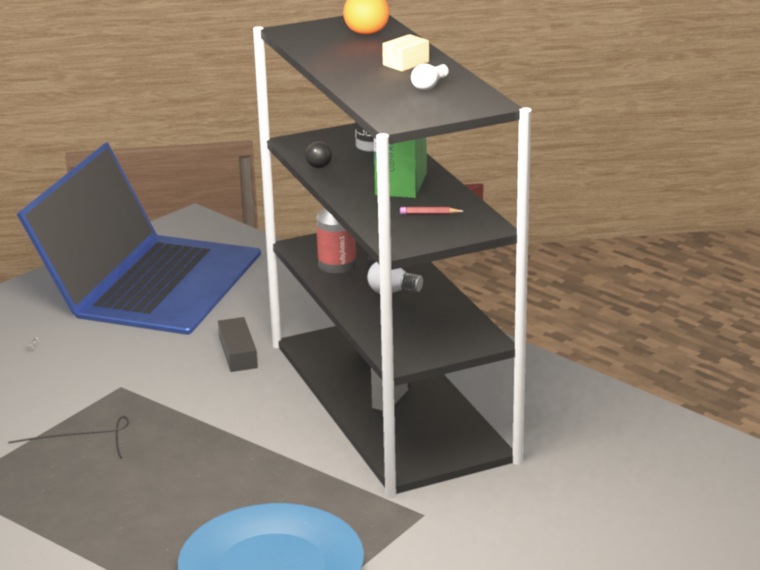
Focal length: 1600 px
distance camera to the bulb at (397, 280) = 7.9 feet
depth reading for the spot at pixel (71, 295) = 9.2 feet
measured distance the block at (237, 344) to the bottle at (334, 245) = 0.9 feet
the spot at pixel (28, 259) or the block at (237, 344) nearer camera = the block at (237, 344)
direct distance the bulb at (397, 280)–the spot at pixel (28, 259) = 8.9 feet
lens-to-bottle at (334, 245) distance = 8.2 feet
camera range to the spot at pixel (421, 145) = 7.6 feet
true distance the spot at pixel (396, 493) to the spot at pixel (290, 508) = 0.5 feet
